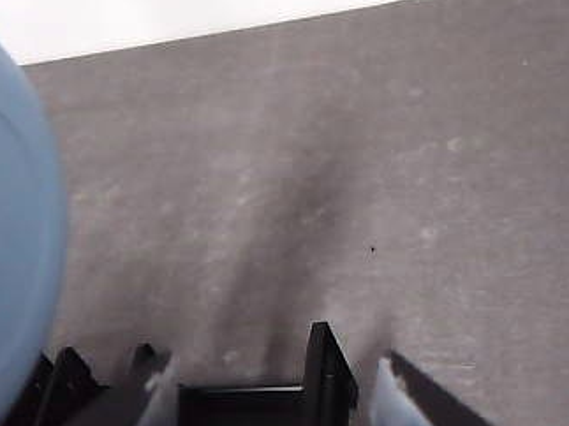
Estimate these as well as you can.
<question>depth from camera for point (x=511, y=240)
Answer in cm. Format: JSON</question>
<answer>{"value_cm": 52.8}</answer>
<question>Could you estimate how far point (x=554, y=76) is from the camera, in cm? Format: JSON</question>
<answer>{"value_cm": 61.5}</answer>
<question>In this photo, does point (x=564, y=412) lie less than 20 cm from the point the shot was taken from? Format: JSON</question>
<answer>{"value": false}</answer>
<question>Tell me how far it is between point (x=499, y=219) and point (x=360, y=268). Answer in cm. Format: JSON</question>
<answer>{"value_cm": 10.0}</answer>
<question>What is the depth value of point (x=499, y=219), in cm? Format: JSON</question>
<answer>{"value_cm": 54.3}</answer>
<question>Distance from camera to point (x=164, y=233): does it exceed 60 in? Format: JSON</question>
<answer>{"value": false}</answer>
